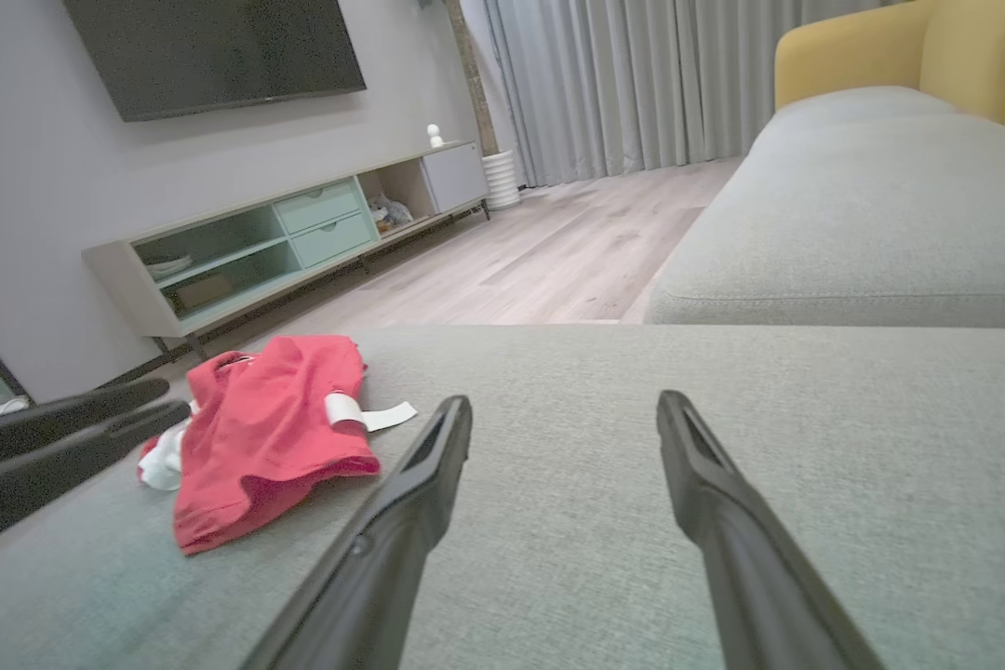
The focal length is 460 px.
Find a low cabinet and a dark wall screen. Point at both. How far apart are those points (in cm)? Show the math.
Low cabinet: at (287, 243), depth ≈ 195.8 cm
Dark wall screen: at (214, 46), depth ≈ 183.1 cm
Gap across the image ≈ 84.4 cm
Depth gap = 195.8 - 183.1 = 12.7 cm
Total distance = √(gap across the image² + depth gap²) = √(84.4² + 12.7²) = 85.4 cm
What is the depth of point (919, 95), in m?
1.495
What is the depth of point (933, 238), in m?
0.450
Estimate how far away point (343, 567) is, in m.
0.067
